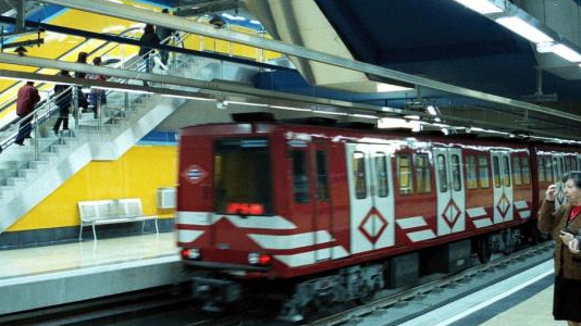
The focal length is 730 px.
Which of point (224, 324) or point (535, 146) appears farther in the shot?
point (535, 146)

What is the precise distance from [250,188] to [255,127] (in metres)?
0.76

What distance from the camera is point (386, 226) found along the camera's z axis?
11014 millimetres

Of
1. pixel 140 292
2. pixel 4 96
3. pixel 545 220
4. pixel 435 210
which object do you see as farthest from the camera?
pixel 4 96

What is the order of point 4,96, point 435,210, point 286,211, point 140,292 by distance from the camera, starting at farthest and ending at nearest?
point 4,96 > point 435,210 > point 140,292 > point 286,211

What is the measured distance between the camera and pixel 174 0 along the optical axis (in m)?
20.4

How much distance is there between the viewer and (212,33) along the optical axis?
760cm

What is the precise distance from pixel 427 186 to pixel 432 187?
23cm

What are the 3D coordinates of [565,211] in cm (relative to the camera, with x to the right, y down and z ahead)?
(241, 42, 669)

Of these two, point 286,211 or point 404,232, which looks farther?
point 404,232

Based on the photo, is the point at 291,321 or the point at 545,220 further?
the point at 291,321

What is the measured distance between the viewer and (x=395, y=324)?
9.83 m

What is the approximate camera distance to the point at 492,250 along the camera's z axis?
16.2 m

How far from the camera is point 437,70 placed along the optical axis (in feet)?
53.9

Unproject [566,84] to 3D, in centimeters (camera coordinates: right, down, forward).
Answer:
(668, -193, 1842)

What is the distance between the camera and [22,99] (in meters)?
14.1

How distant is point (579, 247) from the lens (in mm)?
5800

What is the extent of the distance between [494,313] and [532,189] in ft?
33.5

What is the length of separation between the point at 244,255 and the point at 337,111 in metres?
7.27

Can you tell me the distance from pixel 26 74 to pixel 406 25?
8.10 m

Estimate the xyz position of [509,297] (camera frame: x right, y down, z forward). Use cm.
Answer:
(277, 171, 961)

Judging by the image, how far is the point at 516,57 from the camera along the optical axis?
47.6 ft

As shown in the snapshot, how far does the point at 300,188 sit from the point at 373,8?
6.29 metres
